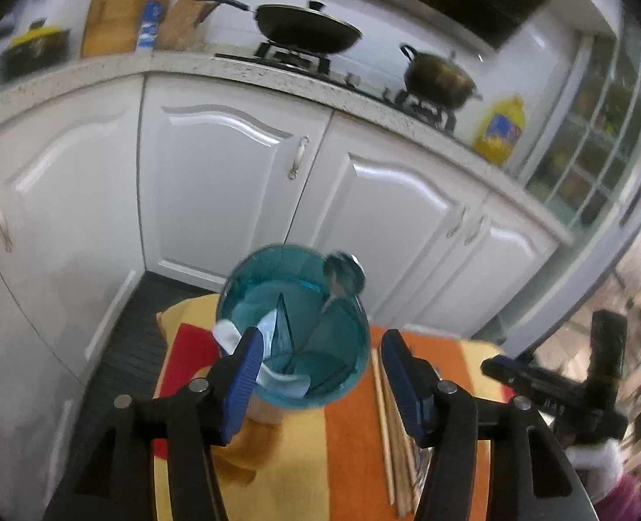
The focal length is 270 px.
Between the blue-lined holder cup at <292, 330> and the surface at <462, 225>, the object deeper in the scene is the surface at <462, 225>.
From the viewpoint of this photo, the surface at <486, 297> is 855 millimeters away.
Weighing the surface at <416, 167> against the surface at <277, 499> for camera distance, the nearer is the surface at <277, 499>.
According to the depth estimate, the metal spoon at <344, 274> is 211 millimeters from the camera.
